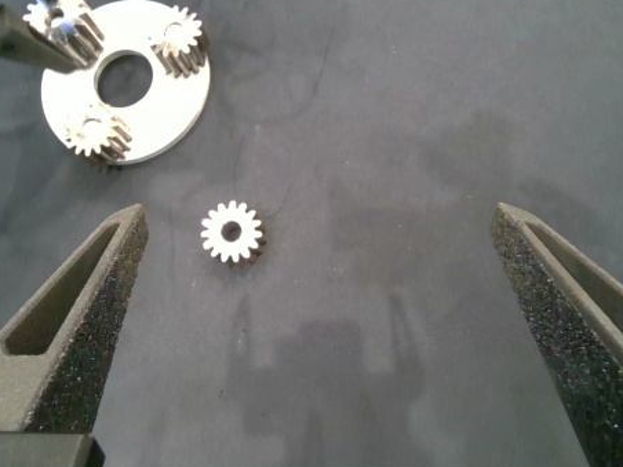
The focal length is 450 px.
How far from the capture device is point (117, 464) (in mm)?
298

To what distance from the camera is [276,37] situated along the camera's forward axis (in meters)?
0.352

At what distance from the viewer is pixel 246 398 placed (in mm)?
303

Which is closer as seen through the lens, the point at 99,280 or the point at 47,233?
the point at 99,280

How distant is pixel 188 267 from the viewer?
32.1cm

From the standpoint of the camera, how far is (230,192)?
33.1 centimetres

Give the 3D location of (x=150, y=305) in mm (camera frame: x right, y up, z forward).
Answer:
(-117, -52, 318)

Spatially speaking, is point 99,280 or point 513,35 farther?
point 513,35

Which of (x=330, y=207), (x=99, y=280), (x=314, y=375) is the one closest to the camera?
(x=99, y=280)

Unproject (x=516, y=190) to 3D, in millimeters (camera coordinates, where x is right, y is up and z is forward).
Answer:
(141, 30, 322)

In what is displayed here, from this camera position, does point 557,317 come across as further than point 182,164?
No

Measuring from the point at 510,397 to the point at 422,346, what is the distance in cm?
6.3

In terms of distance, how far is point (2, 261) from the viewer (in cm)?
32.8

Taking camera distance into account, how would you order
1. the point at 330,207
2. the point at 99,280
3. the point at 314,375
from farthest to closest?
the point at 330,207
the point at 314,375
the point at 99,280

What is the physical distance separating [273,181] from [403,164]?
0.310 ft

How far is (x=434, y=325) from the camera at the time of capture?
30.8 centimetres

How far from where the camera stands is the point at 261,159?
334 millimetres

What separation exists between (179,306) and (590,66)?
0.342 m

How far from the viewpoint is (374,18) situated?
1.151 feet

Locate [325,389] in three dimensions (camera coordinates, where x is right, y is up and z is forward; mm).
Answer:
(9, -105, 303)

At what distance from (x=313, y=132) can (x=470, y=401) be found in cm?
21.5

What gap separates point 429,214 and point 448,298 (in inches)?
2.34

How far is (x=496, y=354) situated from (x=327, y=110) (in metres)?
0.208
